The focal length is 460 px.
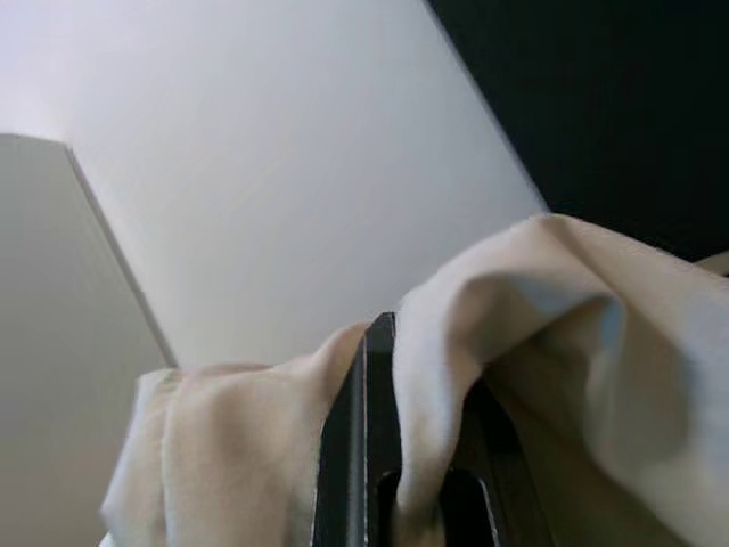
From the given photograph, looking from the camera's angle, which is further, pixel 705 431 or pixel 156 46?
pixel 156 46

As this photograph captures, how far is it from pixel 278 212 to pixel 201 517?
797mm

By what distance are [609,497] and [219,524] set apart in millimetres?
65

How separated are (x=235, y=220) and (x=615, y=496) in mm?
870

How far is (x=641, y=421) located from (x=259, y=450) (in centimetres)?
6.5

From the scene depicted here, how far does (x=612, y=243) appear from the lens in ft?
0.264

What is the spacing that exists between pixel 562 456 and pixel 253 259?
0.848 m

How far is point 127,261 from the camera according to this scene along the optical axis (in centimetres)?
97.4

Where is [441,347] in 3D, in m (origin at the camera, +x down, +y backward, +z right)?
(0.011, -0.067, 0.011)

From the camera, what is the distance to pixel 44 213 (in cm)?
86.9

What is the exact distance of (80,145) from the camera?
0.951m

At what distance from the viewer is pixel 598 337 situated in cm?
7.2

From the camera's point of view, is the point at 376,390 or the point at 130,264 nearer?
the point at 376,390

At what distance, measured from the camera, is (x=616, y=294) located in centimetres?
7.5

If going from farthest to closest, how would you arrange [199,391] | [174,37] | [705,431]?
[174,37] → [199,391] → [705,431]

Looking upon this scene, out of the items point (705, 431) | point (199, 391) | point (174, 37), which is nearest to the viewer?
point (705, 431)

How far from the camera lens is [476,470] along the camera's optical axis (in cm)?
6.3

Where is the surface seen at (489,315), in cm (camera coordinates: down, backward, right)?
(0.7, -7.1, 1.9)

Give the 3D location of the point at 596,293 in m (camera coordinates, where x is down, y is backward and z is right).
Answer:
(0.004, -0.071, 0.036)

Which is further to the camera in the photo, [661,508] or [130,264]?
[130,264]

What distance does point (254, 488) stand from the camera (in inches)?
3.19

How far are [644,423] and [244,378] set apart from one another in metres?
0.072

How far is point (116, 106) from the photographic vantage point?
89.6 cm
